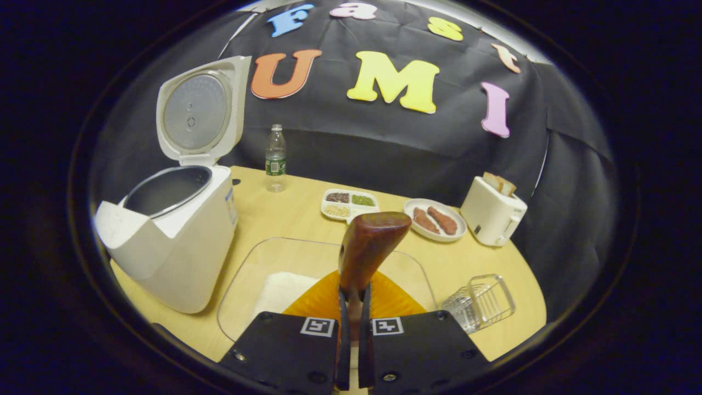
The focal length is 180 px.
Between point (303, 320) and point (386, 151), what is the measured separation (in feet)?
2.267

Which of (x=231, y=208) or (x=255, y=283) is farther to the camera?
(x=231, y=208)

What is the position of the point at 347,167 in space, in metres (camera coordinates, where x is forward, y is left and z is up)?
(0.713, 0.017, 0.155)

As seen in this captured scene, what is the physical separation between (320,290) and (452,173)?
0.763m

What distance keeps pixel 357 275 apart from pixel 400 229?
0.135 feet

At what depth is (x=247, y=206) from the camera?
446 millimetres

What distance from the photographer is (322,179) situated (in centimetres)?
74.3

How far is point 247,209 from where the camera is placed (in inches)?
16.89

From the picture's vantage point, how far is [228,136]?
241 mm

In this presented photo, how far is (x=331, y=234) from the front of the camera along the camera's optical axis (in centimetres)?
39.9

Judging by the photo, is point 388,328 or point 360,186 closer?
point 388,328

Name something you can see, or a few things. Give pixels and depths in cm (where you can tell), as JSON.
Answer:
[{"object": "wooden spoon", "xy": [373, 241], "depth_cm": 7.8}, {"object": "clear glass dish", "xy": [258, 263]}, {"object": "orange mat", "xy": [323, 299], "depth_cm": 9.4}, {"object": "cooker", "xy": [181, 247]}, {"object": "wooden table", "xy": [285, 214], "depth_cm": 44.3}, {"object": "wire chopstick holder", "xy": [482, 302]}]

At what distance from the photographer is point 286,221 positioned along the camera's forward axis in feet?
1.368

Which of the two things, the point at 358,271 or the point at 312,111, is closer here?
the point at 358,271

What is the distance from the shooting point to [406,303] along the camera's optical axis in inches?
3.39

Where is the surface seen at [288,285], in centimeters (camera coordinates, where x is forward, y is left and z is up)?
(23.9, 10.2, -15.1)

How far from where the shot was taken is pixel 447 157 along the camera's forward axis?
65.0cm

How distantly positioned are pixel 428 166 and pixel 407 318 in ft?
2.348
